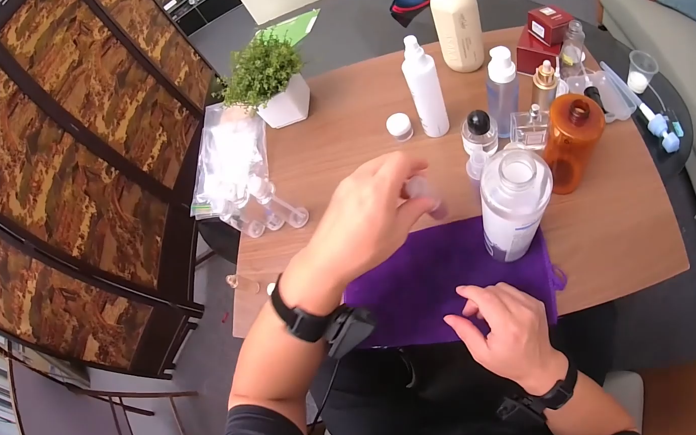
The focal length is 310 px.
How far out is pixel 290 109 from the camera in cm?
59.2

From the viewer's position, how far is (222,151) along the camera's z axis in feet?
2.16

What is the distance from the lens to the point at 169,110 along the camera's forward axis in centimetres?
128.2

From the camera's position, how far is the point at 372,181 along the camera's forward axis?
0.869 ft

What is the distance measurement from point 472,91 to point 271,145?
0.42 m

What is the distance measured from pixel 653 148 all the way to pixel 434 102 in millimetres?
411

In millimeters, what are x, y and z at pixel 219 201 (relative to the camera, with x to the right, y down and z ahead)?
(-210, -21, 475)

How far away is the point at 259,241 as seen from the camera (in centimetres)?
55.0

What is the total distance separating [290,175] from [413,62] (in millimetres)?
319

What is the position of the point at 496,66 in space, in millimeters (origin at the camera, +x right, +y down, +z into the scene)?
(182, -187, 319)

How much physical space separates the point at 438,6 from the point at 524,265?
41.0 cm

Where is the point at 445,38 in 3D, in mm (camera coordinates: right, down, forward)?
(161, -305, 447)

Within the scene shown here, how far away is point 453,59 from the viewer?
0.47 m

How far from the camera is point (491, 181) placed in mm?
227

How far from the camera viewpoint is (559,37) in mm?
374

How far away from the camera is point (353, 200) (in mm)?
268
